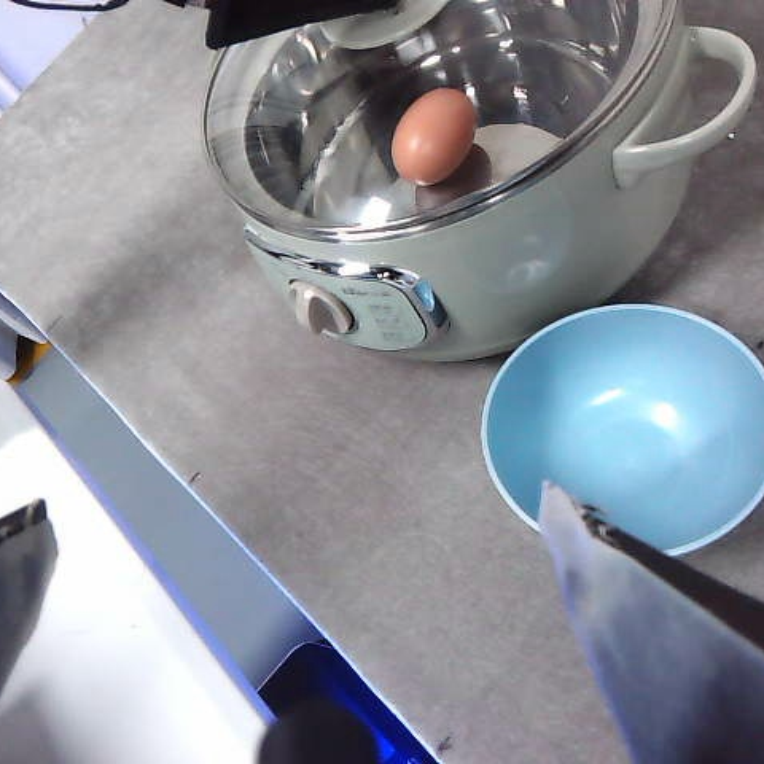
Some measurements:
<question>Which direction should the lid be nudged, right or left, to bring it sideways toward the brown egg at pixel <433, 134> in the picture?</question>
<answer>right</answer>
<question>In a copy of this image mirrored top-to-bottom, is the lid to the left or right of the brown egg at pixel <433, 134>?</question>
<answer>left</answer>
